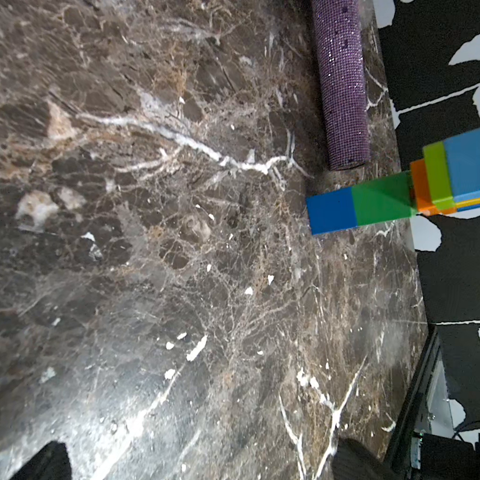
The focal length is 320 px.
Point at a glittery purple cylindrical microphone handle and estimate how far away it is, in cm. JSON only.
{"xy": [342, 87], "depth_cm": 30.1}
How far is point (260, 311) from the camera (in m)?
0.221
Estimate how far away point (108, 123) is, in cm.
14.8
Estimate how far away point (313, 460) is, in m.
0.257
